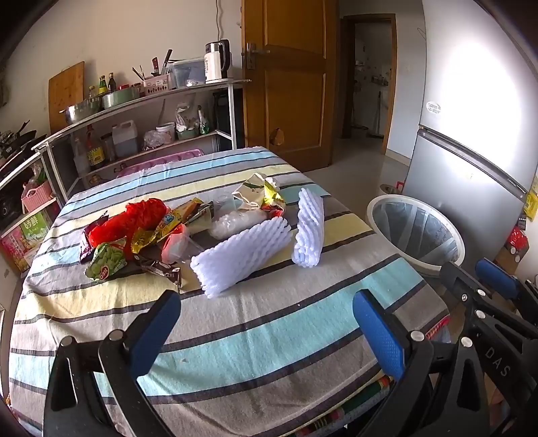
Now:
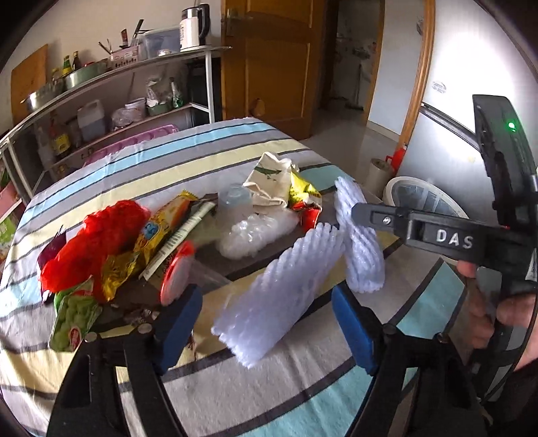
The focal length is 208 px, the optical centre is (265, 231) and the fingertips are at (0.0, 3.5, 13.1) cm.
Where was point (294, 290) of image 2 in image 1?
[246, 253]
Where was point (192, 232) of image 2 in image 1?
[194, 222]
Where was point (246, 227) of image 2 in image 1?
[227, 218]
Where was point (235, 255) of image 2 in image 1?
[218, 235]
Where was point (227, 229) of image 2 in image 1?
[215, 220]
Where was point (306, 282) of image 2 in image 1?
[256, 251]
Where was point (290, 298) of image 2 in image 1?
[242, 257]
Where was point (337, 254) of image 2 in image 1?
[286, 238]
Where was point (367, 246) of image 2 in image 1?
[307, 232]
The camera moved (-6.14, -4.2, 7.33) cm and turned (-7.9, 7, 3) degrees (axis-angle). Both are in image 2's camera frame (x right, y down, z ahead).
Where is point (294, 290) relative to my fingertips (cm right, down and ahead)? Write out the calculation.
Same point in image 1: (246, 253)
Lens distortion: small
Corrected for the turn = (246, 253) rotated by (7.9, -7, -3) degrees = (221, 226)
Disparity in x = 221 - 294 = -73 px
Pixels from centre = 221 - 265 = -44 px
Depth = (focal length * move right - pixels from centre * move ahead) / disparity = (208 * (-6.14) - (-44) * 7.33) / (-73) = (-1277.12 - (-322.52)) / (-73) = -954.6 / (-73) = 13.1 cm
Right of the camera ≈ 1.9 cm
Down from the camera ≈ 3.9 cm
Offset = (right, down, depth) - fingertips = (1.9, 3.9, 13.1) - (0.0, 3.5, 13.1) = (1.9, 0.4, 0.0) cm
Is that point where the fingertips would close? yes
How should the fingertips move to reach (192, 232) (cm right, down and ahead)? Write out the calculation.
Same point in image 1: (194, 222)
Lens distortion: small
Corrected for the turn = (194, 222) rotated by (7.9, -7, -3) degrees = (162, 196)
Disparity in y = 196 - 232 = -36 px
Pixels from centre = 196 - 231 = -35 px
Depth = (focal length * move down - pixels from centre * move ahead) / disparity = (208 * (-4.2) - (-35) * 7.33) / (-36) = (-873.6 - (-256.55)) / (-36) = -617.05 / (-36) = 17.1 cm
Right of the camera ≈ -6.3 cm
Down from the camera ≈ 0.1 cm
Offset = (right, down, depth) - fingertips = (-6.3, 0.1, 17.1) - (0.0, 3.5, 13.1) = (-6.3, -3.4, 4.0) cm
Is that point where the fingertips would close? no
